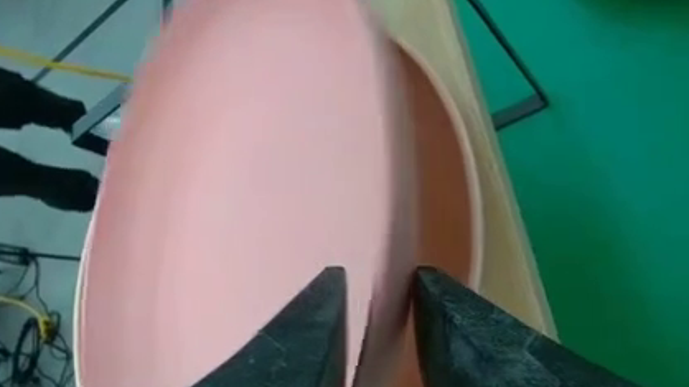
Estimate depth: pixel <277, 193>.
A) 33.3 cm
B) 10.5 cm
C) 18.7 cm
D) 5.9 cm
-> C)
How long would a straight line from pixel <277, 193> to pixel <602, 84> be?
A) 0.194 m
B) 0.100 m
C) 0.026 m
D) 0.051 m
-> A)
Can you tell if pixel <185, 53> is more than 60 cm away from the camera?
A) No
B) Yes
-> A)
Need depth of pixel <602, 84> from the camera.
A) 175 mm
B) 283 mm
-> B)
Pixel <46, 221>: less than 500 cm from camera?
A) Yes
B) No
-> A)
